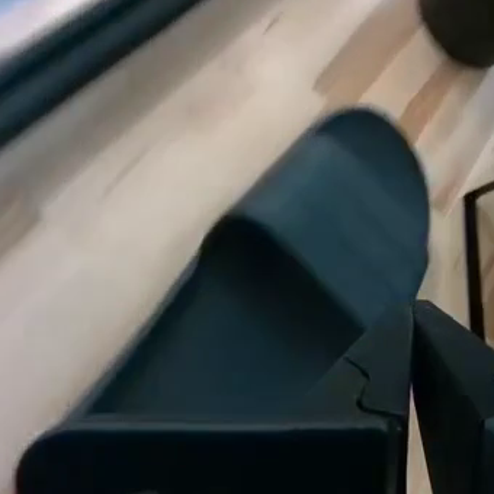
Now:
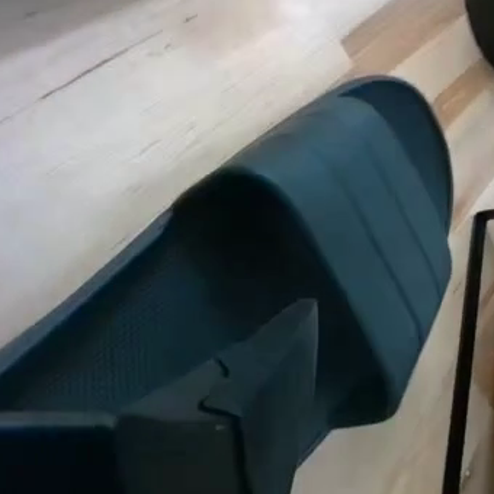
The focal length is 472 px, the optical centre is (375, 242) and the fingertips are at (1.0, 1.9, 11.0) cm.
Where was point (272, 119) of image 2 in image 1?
[267, 164]
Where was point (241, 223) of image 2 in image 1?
[250, 249]
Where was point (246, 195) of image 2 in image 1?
[243, 233]
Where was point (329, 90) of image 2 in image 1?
[305, 131]
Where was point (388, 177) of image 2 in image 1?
[353, 194]
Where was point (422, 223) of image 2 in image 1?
[392, 222]
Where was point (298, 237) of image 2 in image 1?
[287, 252]
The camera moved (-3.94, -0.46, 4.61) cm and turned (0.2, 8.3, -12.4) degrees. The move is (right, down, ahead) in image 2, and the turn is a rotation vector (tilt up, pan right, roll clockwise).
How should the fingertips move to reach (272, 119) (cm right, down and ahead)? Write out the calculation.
Match in image 1: (267, 164)
Lens distortion: small
Corrected for the turn = (267, 164) rotated by (-0.2, -8.3, 12.4) degrees = (213, 133)
Parallax in x = 213 - 272 = -59 px
Pixels from centre = 213 - 375 = -162 px
Depth = (focal length × move right - pixels from centre × move ahead) / parallax = (472 × (-3.94) - (-162) × 4.61) / (-59) = (-1859.68 - (-746.82)) / (-59) = -1112.86 / (-59) = 18.9 cm
Right of the camera = (x - centre x) × depth / focal length = (272 - 375) × 18.9 / 472 = -4.1 cm
Down from the camera = (y - centre y) × depth / focal length = (119 - 242) × 18.9 / 472 = -4.9 cm
Offset = (right, down, depth) - fingertips = (-4.1, -4.9, 18.9) - (1.0, 1.9, 11.0) = (-5.1, -6.8, 7.9) cm
If I closed now, would that point be between the fingertips? no
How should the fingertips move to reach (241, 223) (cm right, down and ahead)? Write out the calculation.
Match in image 1: (250, 249)
Lens distortion: small
Corrected for the turn = (250, 249) rotated by (-0.2, -8.3, 12.4) degrees = (175, 215)
Parallax in x = 175 - 241 = -66 px
Pixels from centre = 175 - 375 = -200 px
Depth = (focal length × move right - pixels from centre × move ahead) / parallax = (472 × (-3.94) - (-200) × 4.61) / (-66) = (-1859.68 - (-922)) / (-66) = -937.68 / (-66) = 14.2 cm
Right of the camera = (x - centre x) × depth / focal length = (241 - 375) × 14.2 / 472 = -4.0 cm
Down from the camera = (y - centre y) × depth / focal length = (223 - 242) × 14.2 / 472 = -0.6 cm
Offset = (right, down, depth) - fingertips = (-4.0, -0.6, 14.2) - (1.0, 1.9, 11.0) = (-5.0, -2.5, 3.2) cm
If I closed now, would that point be between the fingertips? no
